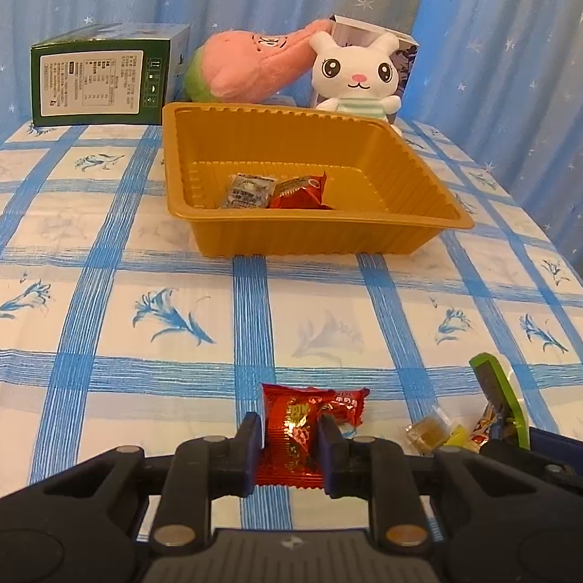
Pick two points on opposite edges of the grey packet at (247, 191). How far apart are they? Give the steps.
True span ≈ 4.4 cm
Edges: (227, 191), (274, 191)
Apparent span = 274 − 227 = 47 px
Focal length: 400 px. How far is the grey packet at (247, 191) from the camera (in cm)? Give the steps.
Distance from the camera = focal length × true span / apparent span = 400 × 4.4 / 47 = 37.4 cm
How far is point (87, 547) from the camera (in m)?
0.05
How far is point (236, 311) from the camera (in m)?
0.29
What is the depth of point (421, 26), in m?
0.61
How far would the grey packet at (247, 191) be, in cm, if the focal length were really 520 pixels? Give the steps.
Distance from the camera = focal length × true span / apparent span = 520 × 4.4 / 47 = 48.7 cm
